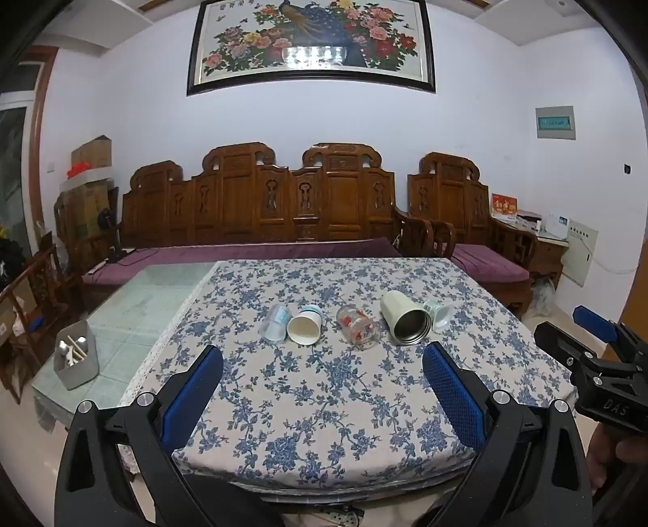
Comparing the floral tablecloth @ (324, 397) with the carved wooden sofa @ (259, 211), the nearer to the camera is the floral tablecloth.
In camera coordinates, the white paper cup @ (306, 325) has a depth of 0.5m.
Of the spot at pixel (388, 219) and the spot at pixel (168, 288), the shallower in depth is the spot at pixel (168, 288).
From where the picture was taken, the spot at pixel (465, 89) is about 1.3m away.
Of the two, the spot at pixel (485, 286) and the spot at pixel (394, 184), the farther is the spot at pixel (394, 184).
